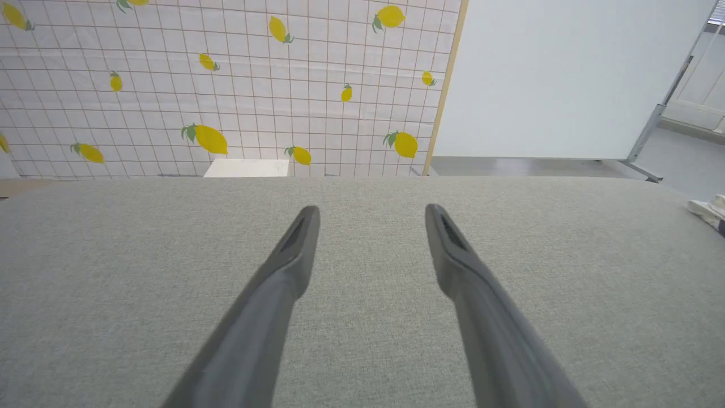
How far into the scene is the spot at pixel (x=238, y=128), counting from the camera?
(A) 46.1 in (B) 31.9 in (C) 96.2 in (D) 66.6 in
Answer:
(B) 31.9 in
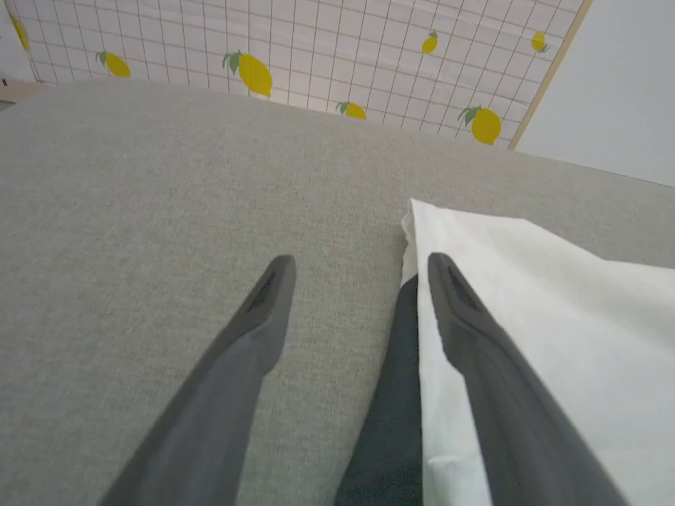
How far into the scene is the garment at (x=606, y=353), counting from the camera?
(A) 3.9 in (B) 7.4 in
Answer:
(B) 7.4 in
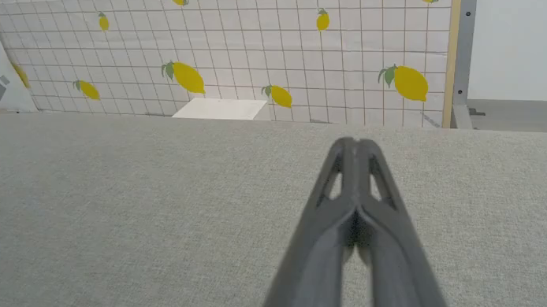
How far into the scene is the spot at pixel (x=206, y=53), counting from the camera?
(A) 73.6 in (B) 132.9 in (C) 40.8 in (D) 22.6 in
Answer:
(C) 40.8 in
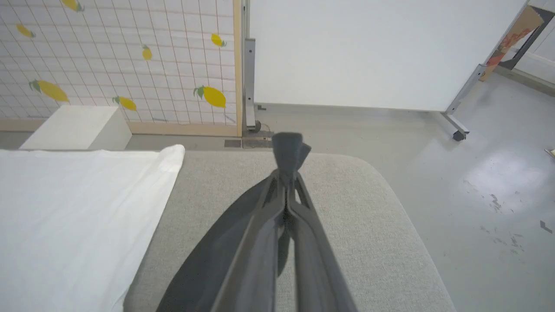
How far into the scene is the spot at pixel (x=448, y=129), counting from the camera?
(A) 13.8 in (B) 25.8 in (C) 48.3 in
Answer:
(C) 48.3 in
